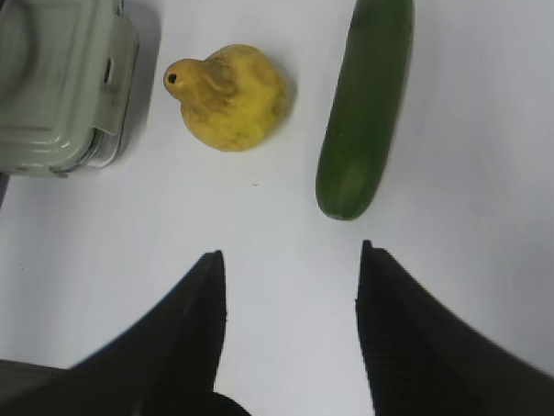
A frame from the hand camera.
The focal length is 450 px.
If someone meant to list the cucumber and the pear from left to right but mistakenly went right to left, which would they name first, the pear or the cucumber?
The cucumber
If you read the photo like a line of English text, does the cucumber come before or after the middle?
After
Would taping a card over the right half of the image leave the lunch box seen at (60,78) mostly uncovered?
Yes
